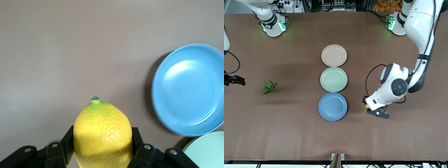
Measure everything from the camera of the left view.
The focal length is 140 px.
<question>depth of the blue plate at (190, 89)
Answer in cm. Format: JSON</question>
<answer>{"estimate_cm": 29.7}</answer>
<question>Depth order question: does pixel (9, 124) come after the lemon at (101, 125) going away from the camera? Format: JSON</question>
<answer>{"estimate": true}</answer>
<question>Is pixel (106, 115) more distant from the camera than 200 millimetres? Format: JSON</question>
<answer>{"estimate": false}</answer>
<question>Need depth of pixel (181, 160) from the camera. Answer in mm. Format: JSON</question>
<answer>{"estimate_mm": 95}</answer>
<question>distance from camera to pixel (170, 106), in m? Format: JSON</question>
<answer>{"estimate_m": 0.289}</answer>
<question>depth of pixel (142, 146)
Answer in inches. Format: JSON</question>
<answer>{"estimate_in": 4.4}</answer>
